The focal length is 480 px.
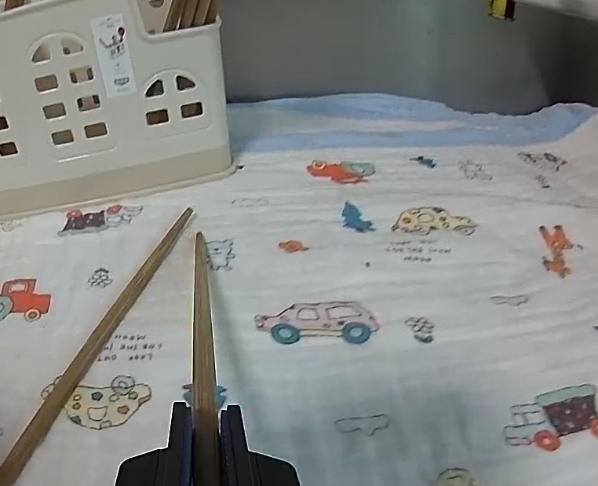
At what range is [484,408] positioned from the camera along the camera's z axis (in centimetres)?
18.9

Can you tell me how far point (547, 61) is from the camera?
1.394 feet

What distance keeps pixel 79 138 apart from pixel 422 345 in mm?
233

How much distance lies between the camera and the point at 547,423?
0.597 ft

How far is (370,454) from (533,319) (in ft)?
0.390

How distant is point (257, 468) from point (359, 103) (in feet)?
1.238

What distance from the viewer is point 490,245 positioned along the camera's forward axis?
0.275 m

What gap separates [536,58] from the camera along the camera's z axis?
422 millimetres

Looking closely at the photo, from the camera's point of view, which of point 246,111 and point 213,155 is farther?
point 246,111

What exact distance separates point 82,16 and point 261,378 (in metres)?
0.216

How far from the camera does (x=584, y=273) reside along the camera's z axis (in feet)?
0.849

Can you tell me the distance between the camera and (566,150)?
38.4 centimetres

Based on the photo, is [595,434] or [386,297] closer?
[595,434]

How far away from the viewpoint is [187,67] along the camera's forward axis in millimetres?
277

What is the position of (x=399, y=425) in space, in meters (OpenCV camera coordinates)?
(0.043, 0.072, 0.183)

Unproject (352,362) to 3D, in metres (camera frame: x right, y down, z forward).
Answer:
(0.025, 0.052, 0.208)

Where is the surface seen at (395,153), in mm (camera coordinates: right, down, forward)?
(75, -68, 361)

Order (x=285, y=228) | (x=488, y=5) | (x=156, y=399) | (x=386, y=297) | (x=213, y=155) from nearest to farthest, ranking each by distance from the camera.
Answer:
1. (x=156, y=399)
2. (x=386, y=297)
3. (x=285, y=228)
4. (x=213, y=155)
5. (x=488, y=5)

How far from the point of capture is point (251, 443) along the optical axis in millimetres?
175

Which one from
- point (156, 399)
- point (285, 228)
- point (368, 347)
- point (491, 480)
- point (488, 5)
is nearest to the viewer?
point (491, 480)

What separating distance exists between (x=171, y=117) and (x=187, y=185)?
0.050m

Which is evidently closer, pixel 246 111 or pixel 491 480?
pixel 491 480

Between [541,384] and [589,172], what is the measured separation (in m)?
0.245
